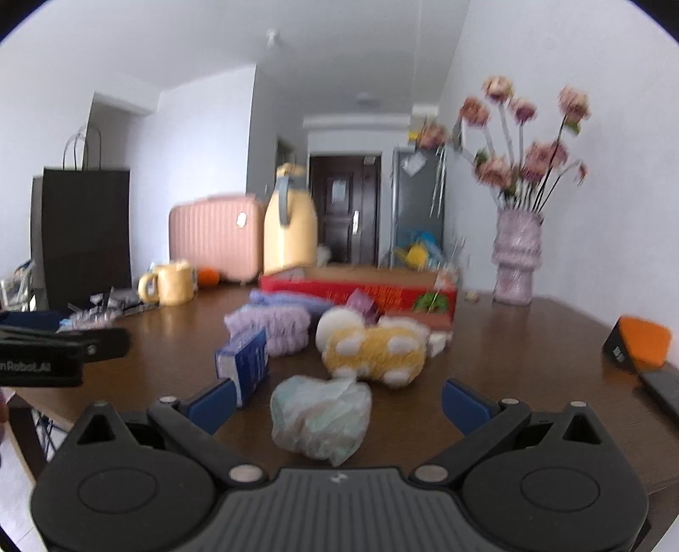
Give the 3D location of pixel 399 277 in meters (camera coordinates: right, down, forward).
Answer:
(0.130, -0.065, 0.699)

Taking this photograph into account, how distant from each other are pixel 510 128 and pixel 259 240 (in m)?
1.236

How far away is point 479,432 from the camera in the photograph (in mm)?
70

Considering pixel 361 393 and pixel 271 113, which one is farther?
pixel 271 113

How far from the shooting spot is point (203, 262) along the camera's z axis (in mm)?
836

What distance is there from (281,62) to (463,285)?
2850 mm

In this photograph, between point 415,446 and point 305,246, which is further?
point 305,246

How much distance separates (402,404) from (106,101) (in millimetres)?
3914

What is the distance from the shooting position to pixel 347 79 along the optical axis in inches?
116.46

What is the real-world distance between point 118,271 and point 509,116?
5.350ft

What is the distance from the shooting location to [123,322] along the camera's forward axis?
0.472 meters

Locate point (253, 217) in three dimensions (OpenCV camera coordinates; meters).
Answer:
(-0.231, -0.238, 0.793)

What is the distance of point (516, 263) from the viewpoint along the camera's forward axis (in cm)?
68.8

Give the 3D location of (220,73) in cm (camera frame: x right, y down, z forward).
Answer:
(-133.5, -258.6, 259.5)

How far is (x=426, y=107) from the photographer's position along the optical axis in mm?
3389

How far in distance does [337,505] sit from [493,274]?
66.43 inches

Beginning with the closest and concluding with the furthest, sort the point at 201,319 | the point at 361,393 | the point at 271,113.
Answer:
the point at 361,393
the point at 201,319
the point at 271,113

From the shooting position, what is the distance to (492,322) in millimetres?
550

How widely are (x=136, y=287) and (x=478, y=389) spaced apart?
81.5 centimetres

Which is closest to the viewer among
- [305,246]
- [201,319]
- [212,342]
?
[212,342]

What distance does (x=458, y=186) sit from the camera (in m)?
2.390

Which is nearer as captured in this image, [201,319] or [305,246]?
[201,319]

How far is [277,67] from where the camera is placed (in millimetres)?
2623
